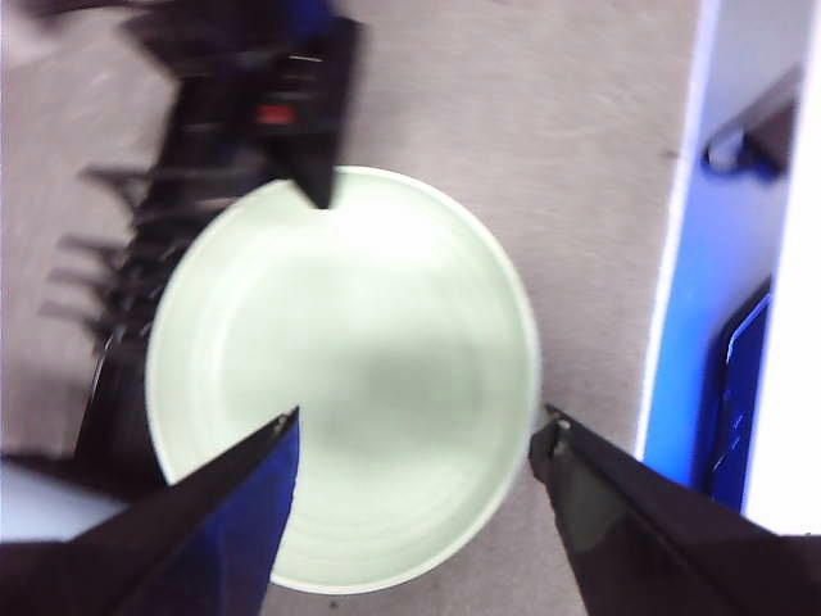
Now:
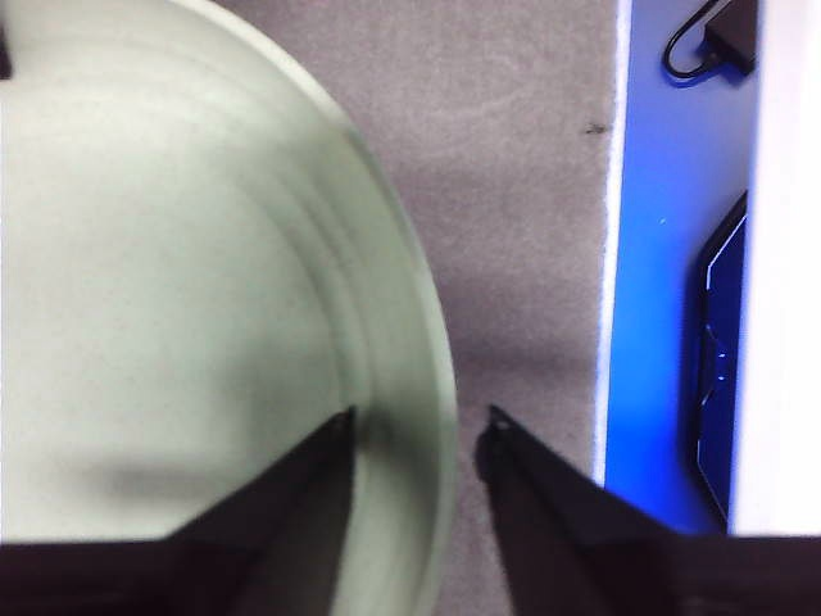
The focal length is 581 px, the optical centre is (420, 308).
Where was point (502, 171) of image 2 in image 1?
[590, 178]
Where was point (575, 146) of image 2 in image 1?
[650, 165]
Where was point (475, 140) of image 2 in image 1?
[571, 154]
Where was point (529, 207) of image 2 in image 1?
[609, 207]
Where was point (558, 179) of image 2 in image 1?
[635, 188]
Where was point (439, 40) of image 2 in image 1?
[551, 79]
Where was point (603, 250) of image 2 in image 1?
[665, 244]
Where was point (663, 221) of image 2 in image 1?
[692, 295]
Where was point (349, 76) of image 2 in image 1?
[475, 99]
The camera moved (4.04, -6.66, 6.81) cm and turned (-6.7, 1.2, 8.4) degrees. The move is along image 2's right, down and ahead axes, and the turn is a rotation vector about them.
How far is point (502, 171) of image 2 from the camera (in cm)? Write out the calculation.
Same point in image 1: (590, 178)
Lens distortion: small
With the camera's turn undone = (590, 178) rotated by (6.7, -1.2, -8.4) degrees = (556, 82)
Disparity in y = 82 − 171 = -89 px
Pixels from centre = 82 − 308 = -226 px
Depth = (focal length × move down − pixels from centre × move ahead) ÷ disparity = (581 × (-6.66) − (-226) × 6.81) ÷ (-89) = (-3869.46 − (-1539.06)) ÷ (-89) = -2330.4 ÷ (-89) = 26.2 cm
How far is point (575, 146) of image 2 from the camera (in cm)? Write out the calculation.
Same point in image 1: (650, 165)
Lens distortion: small
With the camera's turn undone = (650, 165) rotated by (6.7, -1.2, -8.4) degrees = (616, 59)
Disparity in y = 59 − 146 = -87 px
Pixels from centre = 59 − 308 = -249 px
Depth = (focal length × move down − pixels from centre × move ahead) ÷ disparity = (581 × (-6.66) − (-249) × 6.81) ÷ (-87) = (-3869.46 − (-1695.69)) ÷ (-87) = -2173.77 ÷ (-87) = 25.0 cm
